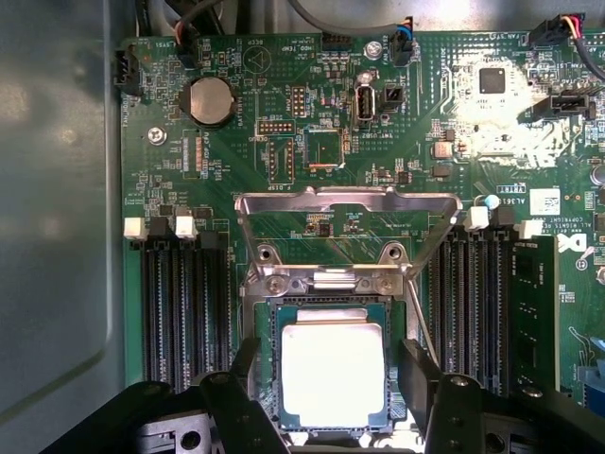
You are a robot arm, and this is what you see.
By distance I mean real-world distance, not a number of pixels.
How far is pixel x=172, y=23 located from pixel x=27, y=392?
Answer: 169 millimeters
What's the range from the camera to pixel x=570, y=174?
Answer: 163 millimeters
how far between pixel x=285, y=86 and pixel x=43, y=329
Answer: 130 millimeters
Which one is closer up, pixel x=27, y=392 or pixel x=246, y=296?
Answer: pixel x=27, y=392
